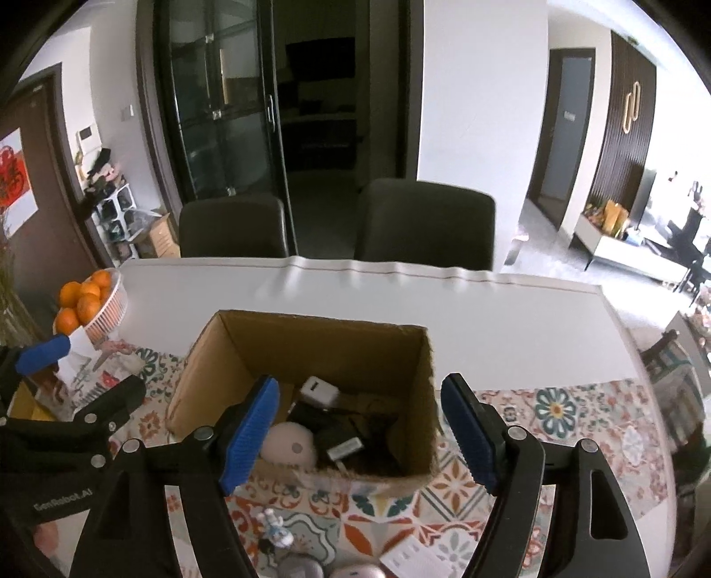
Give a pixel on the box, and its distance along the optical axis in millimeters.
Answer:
(311, 347), 303 millimeters

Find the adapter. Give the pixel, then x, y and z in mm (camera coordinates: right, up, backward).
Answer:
(320, 393), at (-48, -107, -324)

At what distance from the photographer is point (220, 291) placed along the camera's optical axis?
0.544 meters

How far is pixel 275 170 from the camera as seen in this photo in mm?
1355

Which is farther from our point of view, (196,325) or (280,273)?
(280,273)

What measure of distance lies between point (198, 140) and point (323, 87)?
66.22 inches

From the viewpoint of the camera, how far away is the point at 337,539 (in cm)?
23.4

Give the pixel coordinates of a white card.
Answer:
(409, 560)

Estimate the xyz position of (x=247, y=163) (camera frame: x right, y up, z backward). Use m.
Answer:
(-0.657, 0.833, -1.354)

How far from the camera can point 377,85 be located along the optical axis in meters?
1.069

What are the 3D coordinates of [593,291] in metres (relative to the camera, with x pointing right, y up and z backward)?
(0.621, 0.040, -0.529)

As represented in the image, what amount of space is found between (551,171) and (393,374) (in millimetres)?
3716

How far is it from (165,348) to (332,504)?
412 mm

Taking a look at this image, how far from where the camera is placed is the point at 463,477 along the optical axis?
28.4 cm

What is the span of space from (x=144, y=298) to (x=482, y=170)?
1.465 meters

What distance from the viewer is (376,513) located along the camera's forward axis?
259 mm

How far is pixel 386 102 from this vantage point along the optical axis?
1.131 m

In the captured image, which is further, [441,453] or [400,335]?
[441,453]

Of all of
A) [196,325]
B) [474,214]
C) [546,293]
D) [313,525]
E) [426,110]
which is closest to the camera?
[313,525]

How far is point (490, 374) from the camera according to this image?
1.288 feet
